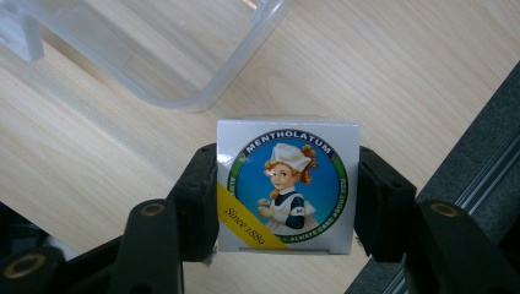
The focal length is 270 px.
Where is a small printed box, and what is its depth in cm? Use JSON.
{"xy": [287, 156], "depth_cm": 8.5}
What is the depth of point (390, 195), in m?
0.071
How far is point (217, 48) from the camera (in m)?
0.269
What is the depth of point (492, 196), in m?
0.980
